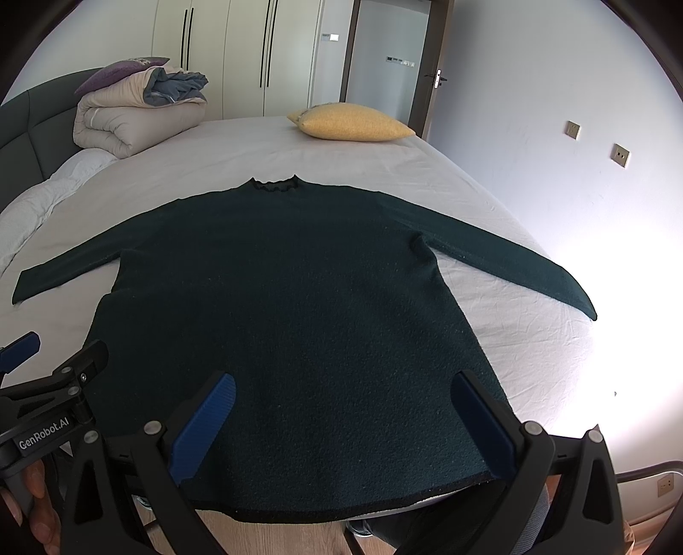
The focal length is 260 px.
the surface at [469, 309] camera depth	0.264 m
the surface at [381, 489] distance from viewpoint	0.139 m
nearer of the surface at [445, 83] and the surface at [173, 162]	The surface at [173, 162]
